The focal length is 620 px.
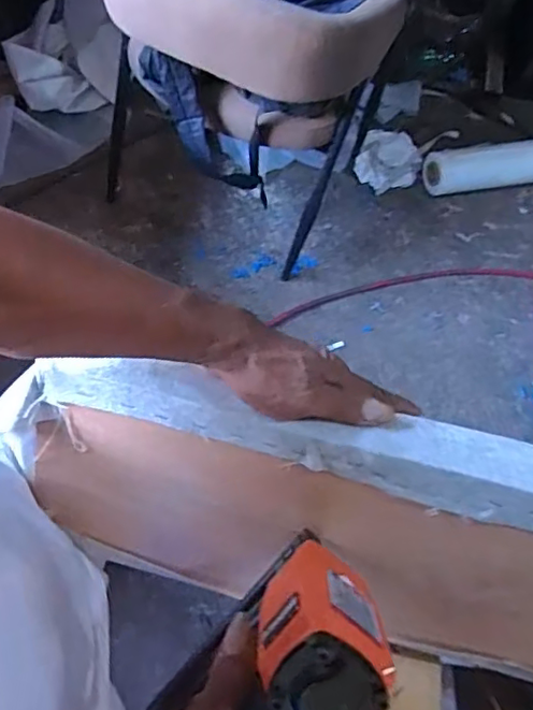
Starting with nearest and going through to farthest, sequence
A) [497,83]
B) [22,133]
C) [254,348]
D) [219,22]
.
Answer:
[254,348] → [219,22] → [22,133] → [497,83]

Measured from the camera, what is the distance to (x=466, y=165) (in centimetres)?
154.3

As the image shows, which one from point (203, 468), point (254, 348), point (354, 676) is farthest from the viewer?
point (203, 468)

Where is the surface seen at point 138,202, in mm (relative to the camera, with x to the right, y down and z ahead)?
(-322, -382, 1501)

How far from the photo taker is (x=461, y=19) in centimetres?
185.9

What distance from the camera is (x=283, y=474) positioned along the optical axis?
0.47m

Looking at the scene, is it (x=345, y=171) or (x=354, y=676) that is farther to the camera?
(x=345, y=171)

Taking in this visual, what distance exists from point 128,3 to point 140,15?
0.03m

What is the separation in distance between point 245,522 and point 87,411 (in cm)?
15.5

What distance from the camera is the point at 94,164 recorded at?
149.0 cm

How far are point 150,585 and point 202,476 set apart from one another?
2.414 ft

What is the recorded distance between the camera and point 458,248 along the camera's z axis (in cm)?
154.1

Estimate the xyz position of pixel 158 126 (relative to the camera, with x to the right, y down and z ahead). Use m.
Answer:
(-0.277, -0.587, 1.519)

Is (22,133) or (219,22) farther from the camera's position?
(22,133)

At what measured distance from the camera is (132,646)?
1093 millimetres

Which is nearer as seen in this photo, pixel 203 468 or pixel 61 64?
pixel 203 468

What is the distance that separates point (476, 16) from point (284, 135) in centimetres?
114.1

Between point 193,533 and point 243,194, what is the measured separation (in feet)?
3.67

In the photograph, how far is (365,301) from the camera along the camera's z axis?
1.44 metres

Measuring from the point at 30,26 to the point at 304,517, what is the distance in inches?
57.69

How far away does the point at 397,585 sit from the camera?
52.6cm

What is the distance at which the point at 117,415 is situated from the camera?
0.45 m

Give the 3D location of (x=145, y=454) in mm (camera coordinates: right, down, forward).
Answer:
(-93, 74, 478)
